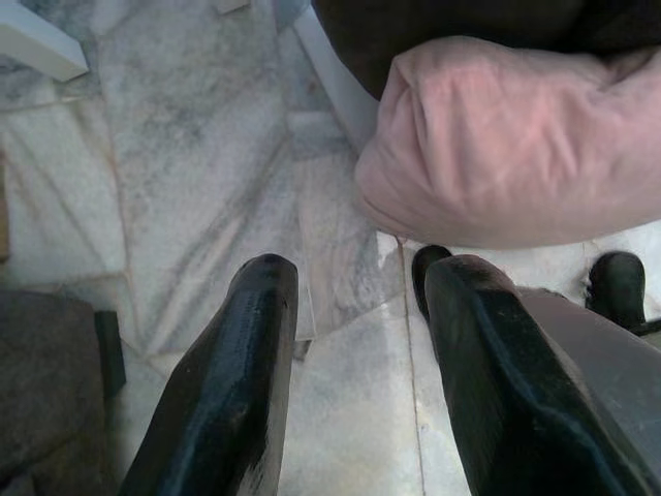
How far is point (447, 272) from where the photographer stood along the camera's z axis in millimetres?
91

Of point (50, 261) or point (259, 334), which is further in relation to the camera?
point (50, 261)

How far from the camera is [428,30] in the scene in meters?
0.291

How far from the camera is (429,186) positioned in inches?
13.27

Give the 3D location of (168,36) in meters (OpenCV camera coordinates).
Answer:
(-0.261, -0.328, 0.662)

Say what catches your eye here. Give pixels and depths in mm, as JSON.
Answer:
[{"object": "marble floor", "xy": [187, 186], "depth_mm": 661}]

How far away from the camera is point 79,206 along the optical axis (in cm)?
68.1

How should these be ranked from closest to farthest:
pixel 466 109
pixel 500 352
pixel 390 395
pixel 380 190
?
1. pixel 500 352
2. pixel 466 109
3. pixel 380 190
4. pixel 390 395

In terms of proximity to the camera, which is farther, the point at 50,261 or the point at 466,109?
the point at 50,261

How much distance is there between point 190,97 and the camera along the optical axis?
0.660m

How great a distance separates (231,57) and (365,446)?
2.088 ft

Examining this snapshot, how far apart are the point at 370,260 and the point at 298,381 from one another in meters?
0.217

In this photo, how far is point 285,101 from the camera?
646mm

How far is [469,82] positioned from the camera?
0.962 ft

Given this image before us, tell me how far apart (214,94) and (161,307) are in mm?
347

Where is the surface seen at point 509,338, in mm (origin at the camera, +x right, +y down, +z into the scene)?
(27, 15, 64)

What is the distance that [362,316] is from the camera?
63.7 cm

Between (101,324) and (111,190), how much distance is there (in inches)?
8.43
